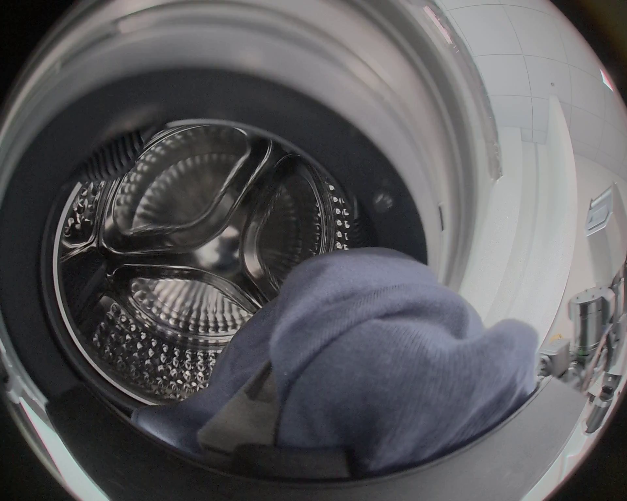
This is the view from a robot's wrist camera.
Prompt: How far does the point at column 243, row 275 lie from the point of view of this shot?
Response: 32.8 centimetres, roughly.

Prompt: how far between the point at column 224, row 148 and the point at column 281, row 239
Response: It comes to 21.6 centimetres.

Prompt: Locate the shiny metal drum and estimate the distance from the camera (cm).
Response: column 177, row 215, 24.6 centimetres

